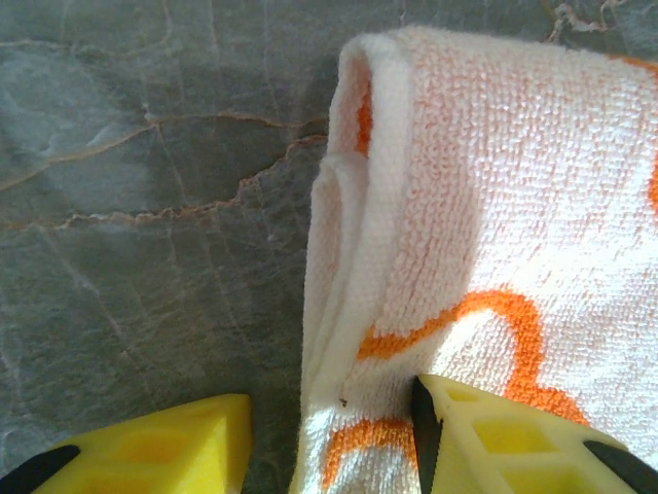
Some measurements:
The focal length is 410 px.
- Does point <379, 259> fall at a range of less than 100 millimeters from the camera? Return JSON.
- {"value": true}
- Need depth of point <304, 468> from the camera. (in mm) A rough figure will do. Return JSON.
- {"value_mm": 84}
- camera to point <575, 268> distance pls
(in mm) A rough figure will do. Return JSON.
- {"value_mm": 89}
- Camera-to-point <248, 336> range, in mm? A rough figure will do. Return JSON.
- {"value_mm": 88}
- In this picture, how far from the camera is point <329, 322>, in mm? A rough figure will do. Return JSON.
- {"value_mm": 73}
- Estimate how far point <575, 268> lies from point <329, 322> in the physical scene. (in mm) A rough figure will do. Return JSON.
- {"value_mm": 58}
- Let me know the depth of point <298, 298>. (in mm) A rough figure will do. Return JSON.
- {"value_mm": 89}
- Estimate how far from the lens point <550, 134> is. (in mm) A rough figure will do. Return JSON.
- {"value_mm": 70}
